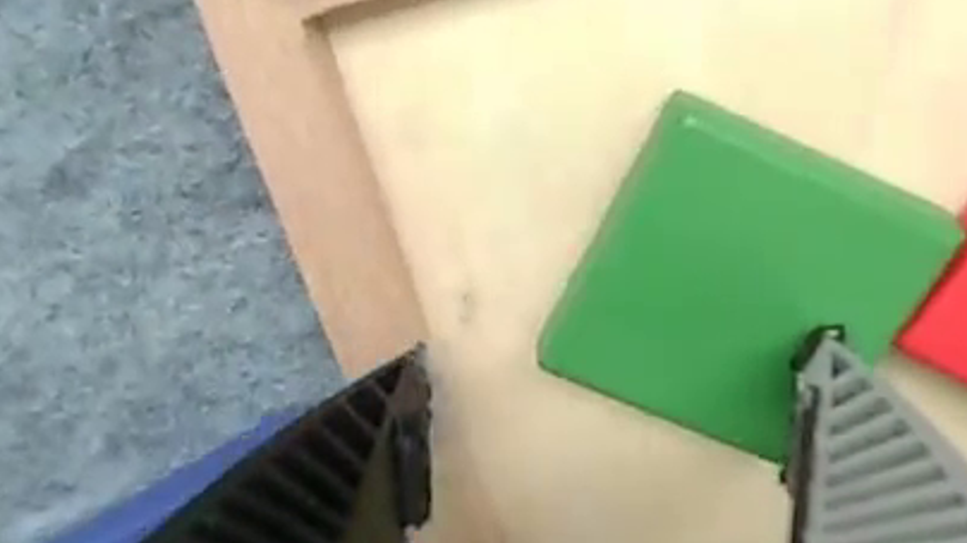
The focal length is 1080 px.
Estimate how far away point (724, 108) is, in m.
0.116
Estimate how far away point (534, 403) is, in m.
0.136
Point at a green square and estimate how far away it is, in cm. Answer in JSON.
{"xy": [743, 261], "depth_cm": 11.6}
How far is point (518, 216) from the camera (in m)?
0.125
